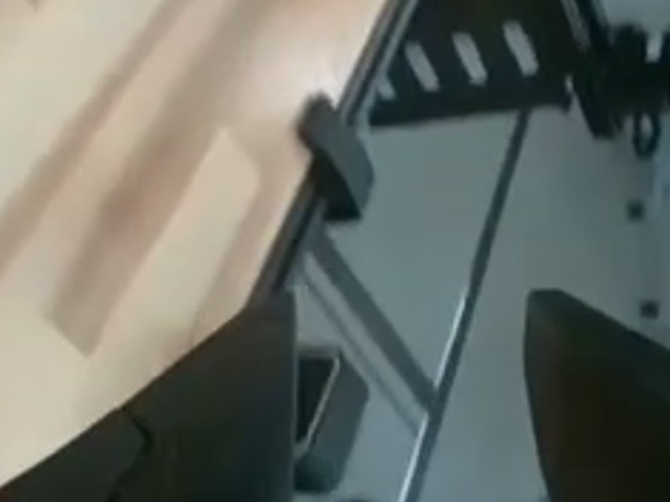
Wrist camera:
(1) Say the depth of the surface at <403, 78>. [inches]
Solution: It's 29.8 inches away.
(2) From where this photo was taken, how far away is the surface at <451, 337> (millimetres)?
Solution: It's 2401 millimetres away.
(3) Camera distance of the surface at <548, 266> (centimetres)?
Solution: I'd estimate 297.1 centimetres.
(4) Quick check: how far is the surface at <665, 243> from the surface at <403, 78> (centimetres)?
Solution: That's roughly 363.3 centimetres.
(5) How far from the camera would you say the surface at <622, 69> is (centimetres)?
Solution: The depth is 71.2 centimetres.
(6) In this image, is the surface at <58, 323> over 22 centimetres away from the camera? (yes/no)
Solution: yes
